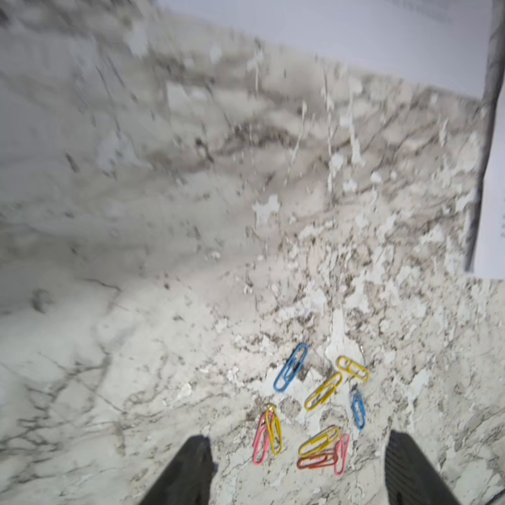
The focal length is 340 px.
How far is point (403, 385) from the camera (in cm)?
23.5
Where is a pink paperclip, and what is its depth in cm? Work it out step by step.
Location: (260, 444)
Edges: (260, 465), (263, 413)
Span in the image = √((263 − 260)² + (465 − 413)²) = 52 px
True span ≈ 2.8 cm
Depth = focal length × true span / span in the image = 340 × 2.8 / 52 = 18.3 cm
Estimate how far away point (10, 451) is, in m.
0.133
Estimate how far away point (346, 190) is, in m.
0.193
